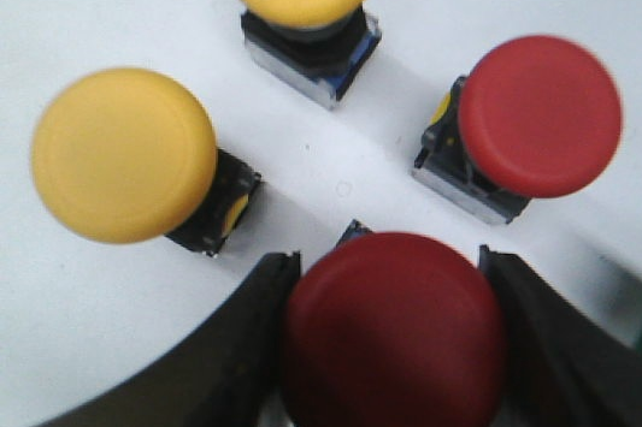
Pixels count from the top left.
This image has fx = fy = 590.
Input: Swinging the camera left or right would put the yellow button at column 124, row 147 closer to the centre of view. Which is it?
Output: left
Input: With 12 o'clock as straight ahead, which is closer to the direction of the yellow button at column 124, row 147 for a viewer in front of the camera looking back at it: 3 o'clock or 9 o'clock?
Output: 3 o'clock
